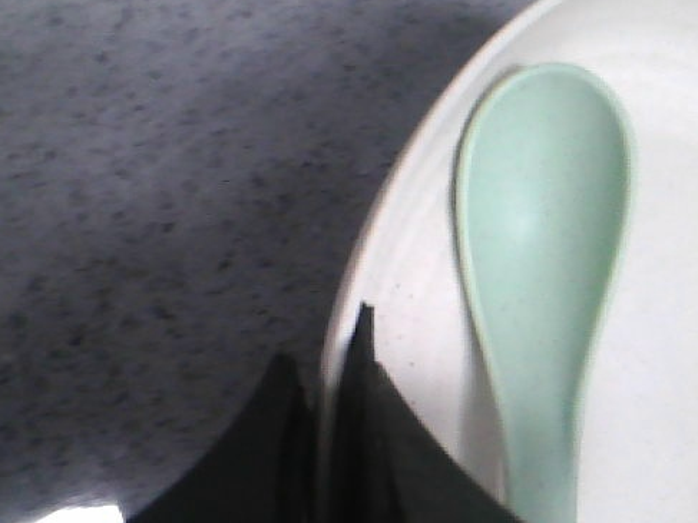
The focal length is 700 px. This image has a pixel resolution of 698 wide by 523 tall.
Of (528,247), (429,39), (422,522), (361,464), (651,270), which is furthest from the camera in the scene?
(429,39)

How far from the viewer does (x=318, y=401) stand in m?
0.123

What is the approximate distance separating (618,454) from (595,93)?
0.314ft

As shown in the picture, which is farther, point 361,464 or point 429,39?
point 429,39

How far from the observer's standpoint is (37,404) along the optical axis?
0.185 meters

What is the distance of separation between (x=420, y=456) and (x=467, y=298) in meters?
0.087

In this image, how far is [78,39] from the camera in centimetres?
20.0

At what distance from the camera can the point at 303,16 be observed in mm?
232

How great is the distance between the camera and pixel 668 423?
19.9 centimetres

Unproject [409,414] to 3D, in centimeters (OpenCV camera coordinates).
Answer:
(0.8, 2.2, 10.0)

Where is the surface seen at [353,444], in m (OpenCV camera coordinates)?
(0.001, 0.028, 0.107)

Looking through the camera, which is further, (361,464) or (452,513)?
(361,464)

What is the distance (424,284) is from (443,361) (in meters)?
0.019

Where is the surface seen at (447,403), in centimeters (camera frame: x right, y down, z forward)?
(2.3, 3.4, 16.8)

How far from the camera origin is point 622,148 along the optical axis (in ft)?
0.610

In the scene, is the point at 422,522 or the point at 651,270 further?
the point at 651,270

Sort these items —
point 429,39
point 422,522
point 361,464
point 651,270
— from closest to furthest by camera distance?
point 422,522, point 361,464, point 651,270, point 429,39

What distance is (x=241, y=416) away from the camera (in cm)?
9.8

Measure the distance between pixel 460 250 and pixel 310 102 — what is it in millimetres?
89

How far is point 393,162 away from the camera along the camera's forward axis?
0.242 meters

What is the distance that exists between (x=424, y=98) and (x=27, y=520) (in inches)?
7.10

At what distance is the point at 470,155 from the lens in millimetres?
168

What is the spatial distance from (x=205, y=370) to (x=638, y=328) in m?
0.123
